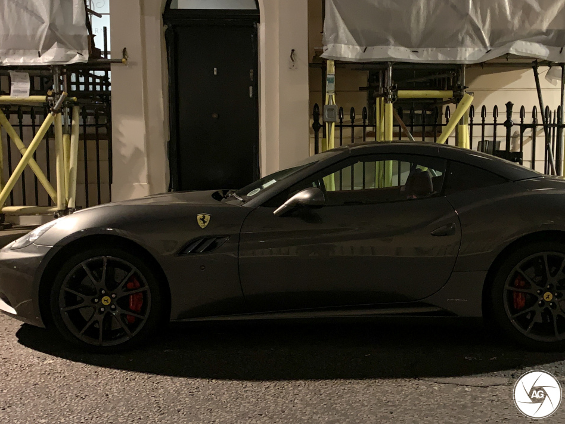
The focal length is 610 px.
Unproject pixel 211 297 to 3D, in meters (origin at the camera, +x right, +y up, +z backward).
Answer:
(-0.44, -0.54, -3.84)

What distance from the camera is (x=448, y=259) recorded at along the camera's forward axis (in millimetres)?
3794

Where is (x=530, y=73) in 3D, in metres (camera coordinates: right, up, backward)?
(4.20, 2.34, -10.13)

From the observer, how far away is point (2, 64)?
8.00 metres

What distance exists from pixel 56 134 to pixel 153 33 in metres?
1.95

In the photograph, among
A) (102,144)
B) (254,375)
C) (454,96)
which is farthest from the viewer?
(102,144)

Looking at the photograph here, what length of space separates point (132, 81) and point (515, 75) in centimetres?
622

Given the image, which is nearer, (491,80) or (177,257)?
(177,257)

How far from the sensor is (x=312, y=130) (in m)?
10.2

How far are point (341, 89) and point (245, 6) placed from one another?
2.10 m

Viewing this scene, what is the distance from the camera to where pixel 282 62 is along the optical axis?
8553 mm

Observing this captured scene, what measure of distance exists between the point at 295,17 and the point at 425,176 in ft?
17.0

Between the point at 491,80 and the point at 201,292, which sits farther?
the point at 491,80

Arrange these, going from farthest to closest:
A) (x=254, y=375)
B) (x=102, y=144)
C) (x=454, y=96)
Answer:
(x=102, y=144), (x=454, y=96), (x=254, y=375)

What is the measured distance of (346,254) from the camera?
3786 mm

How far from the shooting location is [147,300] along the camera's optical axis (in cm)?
391

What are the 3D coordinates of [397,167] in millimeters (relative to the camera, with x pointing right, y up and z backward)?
(807, 313, -4234)

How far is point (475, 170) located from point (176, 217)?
1.99 metres

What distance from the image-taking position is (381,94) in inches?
317

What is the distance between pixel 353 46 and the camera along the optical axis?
24.3ft

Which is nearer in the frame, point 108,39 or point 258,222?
point 258,222

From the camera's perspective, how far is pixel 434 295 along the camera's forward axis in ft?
12.5

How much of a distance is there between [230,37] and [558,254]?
6.49 m
